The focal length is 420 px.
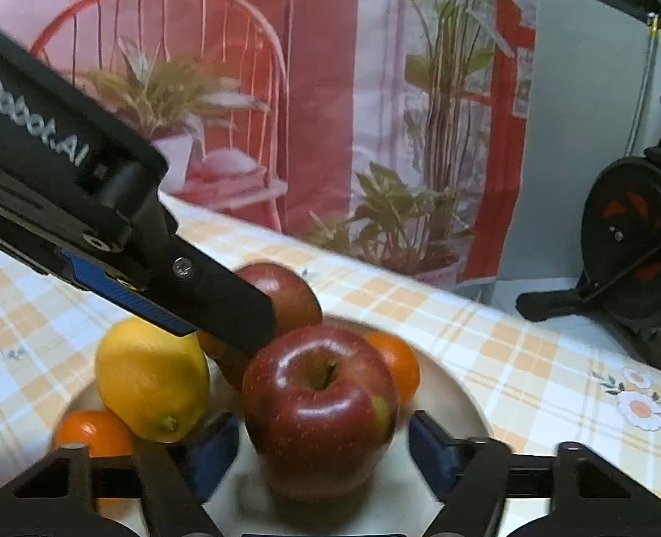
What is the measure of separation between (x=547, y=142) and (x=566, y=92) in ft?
0.601

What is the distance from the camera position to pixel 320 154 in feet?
2.235

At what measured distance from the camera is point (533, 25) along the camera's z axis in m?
0.673

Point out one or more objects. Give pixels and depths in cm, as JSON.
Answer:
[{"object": "plate", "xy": [463, 406], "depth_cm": 18.1}]

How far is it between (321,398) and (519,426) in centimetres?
12.7

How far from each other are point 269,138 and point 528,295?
904 millimetres

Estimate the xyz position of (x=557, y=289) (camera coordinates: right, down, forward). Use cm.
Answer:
(76.1, 5.2, 128.3)

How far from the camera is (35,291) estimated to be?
308 millimetres

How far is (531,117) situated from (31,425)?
1344mm

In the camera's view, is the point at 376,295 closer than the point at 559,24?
Yes

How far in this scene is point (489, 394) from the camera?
221 mm

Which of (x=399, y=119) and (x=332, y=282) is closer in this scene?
(x=332, y=282)

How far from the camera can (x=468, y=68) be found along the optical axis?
0.681 meters

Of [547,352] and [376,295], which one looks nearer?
[547,352]

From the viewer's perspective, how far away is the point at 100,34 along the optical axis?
0.462m

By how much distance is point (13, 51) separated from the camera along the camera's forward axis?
0.046m

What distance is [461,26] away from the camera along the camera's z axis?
637 mm

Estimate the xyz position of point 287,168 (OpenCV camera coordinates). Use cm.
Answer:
(-6.8, -16.3, 67.3)
